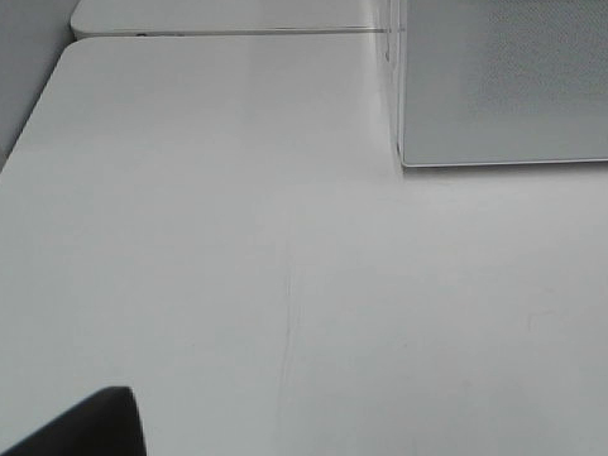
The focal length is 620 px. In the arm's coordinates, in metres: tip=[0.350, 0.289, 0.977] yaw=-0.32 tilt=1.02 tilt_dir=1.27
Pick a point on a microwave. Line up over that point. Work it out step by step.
Microwave: pixel (504, 77)
Where the gripper would land: below the picture
Error right in the picture ≈ 0.083 m
Error up in the picture ≈ 0.356 m
Picture right, in the arm's axes = (cos(yaw), sin(yaw)) = (cos(-0.32), sin(-0.32)) = (0.949, -0.315)
Picture up, in the arm's axes = (-sin(yaw), cos(yaw)) = (0.315, 0.949)
Move = error right × picture right + error up × picture up = 0.083 × (0.949, -0.315) + 0.356 × (0.315, 0.949) = (0.191, 0.312) m
Goal = tip + move = (0.350, 0.289) + (0.191, 0.312) = (0.541, 0.601) m
Length of the move = √(0.191² + 0.312²) = 0.366 m
Lined up already (within 0.02 m)? 0.366 ≥ 0.02, so no
